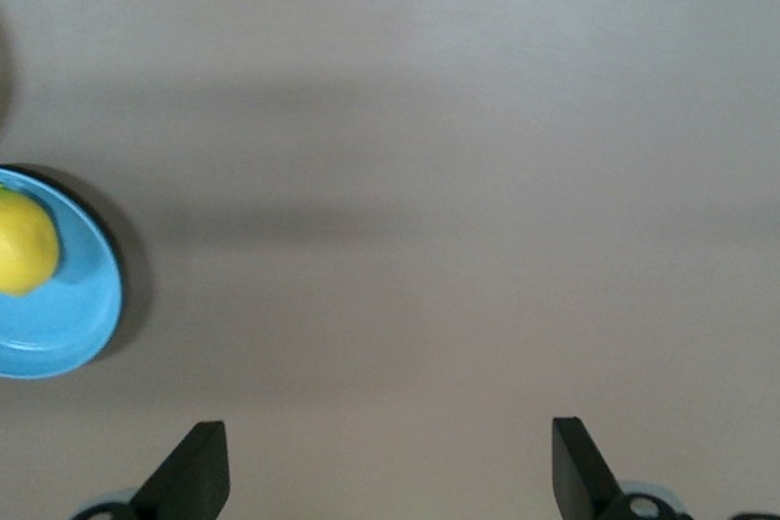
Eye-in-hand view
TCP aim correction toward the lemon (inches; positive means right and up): -12, 1
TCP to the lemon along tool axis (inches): 11
